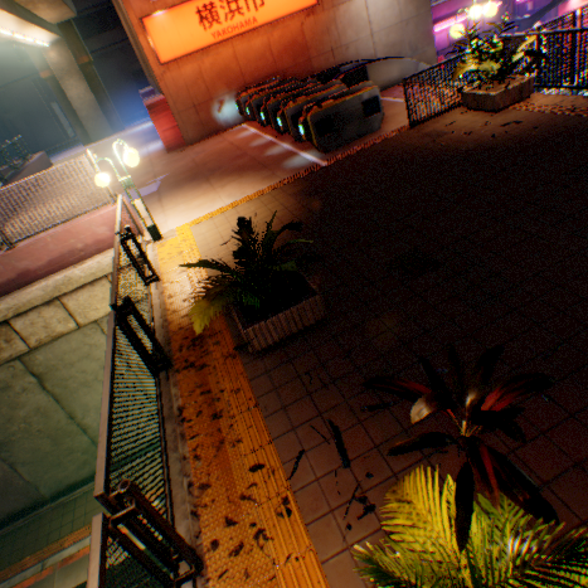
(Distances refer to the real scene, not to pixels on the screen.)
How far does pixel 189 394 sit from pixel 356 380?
1.99m

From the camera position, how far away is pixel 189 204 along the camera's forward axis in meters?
10.3

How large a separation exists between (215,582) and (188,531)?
58 centimetres

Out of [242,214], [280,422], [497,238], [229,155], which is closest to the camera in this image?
[280,422]

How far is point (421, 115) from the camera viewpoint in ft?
33.9

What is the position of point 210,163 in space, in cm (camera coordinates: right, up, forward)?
(-279, 440, 1291)

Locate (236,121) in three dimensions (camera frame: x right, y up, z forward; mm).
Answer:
(-2478, 7343, 16290)

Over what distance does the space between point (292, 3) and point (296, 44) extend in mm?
1463

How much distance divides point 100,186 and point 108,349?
5943 millimetres

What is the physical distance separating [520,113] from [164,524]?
31.6 feet

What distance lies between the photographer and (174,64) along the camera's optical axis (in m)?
14.5

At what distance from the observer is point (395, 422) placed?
385 cm

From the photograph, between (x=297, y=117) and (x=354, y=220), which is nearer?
(x=354, y=220)

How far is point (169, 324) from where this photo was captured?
6164 mm

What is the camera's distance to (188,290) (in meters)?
6.80

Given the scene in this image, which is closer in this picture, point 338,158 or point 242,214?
point 242,214

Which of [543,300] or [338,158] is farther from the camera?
[338,158]

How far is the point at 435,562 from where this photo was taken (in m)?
2.04

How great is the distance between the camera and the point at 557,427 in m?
3.43

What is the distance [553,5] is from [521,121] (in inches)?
706

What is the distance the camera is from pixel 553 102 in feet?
27.5

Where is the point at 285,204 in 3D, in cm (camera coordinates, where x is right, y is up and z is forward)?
(-21, 194, 842)

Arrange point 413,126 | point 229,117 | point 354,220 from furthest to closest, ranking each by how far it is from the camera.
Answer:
point 229,117, point 413,126, point 354,220
